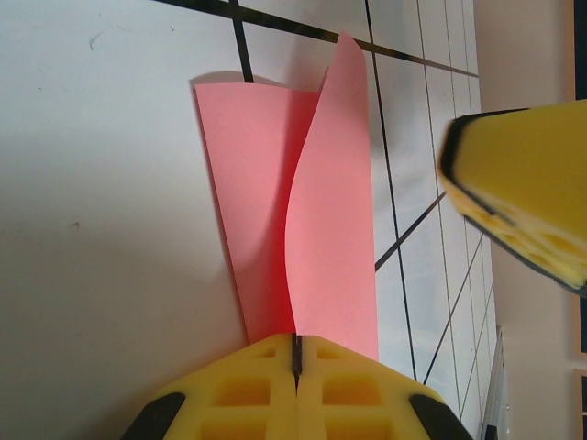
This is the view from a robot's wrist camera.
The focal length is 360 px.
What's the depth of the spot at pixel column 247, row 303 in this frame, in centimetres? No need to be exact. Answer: It's 10 cm away.
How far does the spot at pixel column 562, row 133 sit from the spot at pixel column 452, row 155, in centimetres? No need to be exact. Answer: Estimated: 2 cm.
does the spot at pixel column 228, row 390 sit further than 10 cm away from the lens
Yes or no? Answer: No
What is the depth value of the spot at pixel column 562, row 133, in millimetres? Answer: Roughly 71 mm from the viewpoint.
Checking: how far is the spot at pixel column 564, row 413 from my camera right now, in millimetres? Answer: Maybe 616 mm.
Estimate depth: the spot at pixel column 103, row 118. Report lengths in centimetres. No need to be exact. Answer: I'd estimate 7 cm.
